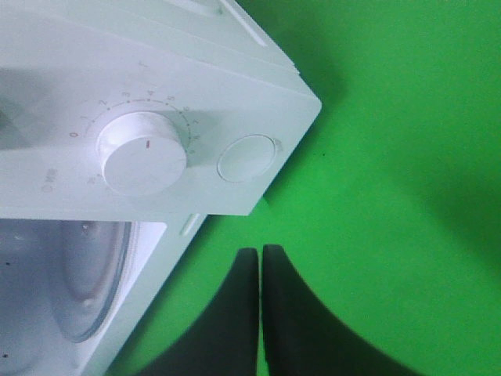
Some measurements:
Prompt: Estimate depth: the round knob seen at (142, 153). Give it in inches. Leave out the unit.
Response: 6

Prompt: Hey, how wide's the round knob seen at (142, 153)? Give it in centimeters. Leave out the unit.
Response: 3

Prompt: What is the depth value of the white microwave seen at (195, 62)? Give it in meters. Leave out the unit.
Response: 0.16

